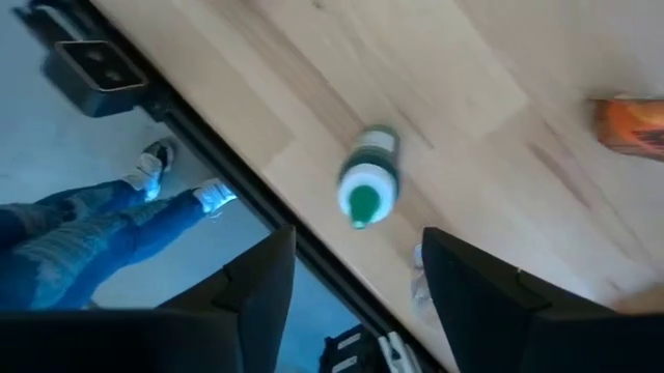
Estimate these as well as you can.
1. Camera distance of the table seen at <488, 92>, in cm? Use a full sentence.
The distance between the lens and the table seen at <488, 92> is 22.4 cm.
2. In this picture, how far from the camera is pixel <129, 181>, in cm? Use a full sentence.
Along the camera's viewing axis, pixel <129, 181> is 111.0 cm out.
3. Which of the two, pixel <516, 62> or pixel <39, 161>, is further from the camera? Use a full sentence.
For pixel <516, 62> versus pixel <39, 161>, the deeper object is pixel <39, 161>.
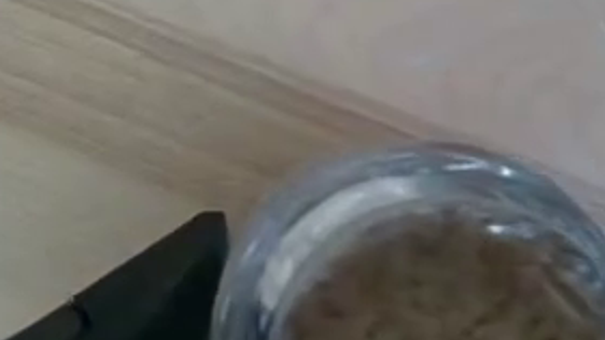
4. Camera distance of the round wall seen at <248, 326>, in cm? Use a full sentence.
The distance between the lens and the round wall seen at <248, 326> is 7.4 cm.
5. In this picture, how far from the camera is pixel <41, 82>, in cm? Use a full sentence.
Along the camera's viewing axis, pixel <41, 82> is 11.2 cm out.
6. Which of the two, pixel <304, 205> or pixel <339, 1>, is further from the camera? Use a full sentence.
For pixel <304, 205> versus pixel <339, 1>, the deeper object is pixel <339, 1>.
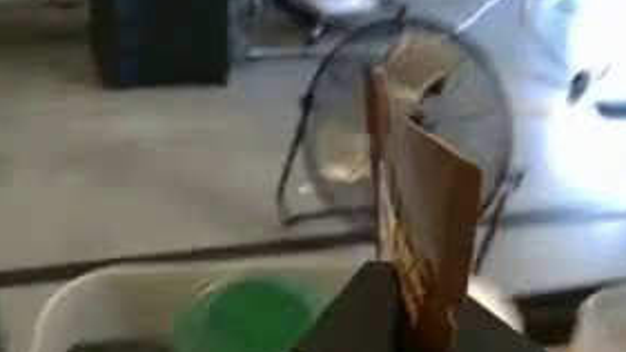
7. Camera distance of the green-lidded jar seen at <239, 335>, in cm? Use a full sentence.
The distance between the lens and the green-lidded jar seen at <239, 335> is 17.8 cm.
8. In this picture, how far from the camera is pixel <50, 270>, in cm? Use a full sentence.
Along the camera's viewing axis, pixel <50, 270> is 170.1 cm out.
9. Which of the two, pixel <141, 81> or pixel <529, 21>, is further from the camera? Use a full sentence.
For pixel <141, 81> versus pixel <529, 21>, the deeper object is pixel <529, 21>.
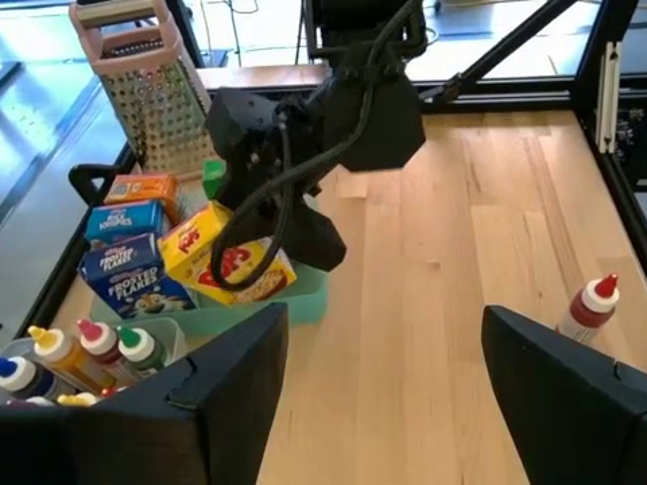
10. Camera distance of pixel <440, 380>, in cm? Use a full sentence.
The distance between the lens and pixel <440, 380> is 44.3 cm.
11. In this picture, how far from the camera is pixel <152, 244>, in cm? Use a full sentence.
Along the camera's viewing axis, pixel <152, 244> is 44.1 cm out.
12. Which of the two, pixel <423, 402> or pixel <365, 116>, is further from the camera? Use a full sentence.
For pixel <423, 402> versus pixel <365, 116>, the deeper object is pixel <423, 402>.
